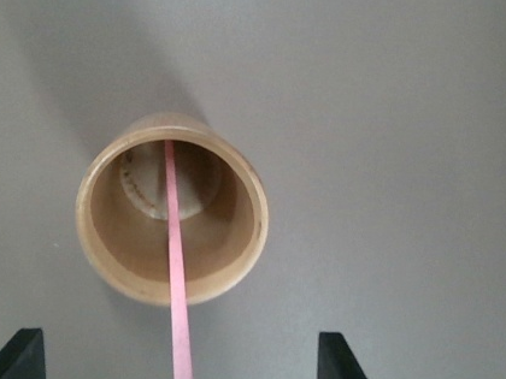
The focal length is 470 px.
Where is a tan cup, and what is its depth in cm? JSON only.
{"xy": [228, 246], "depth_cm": 23.1}
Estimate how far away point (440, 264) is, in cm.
35.5
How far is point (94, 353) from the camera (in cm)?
33.7
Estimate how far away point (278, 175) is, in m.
0.33
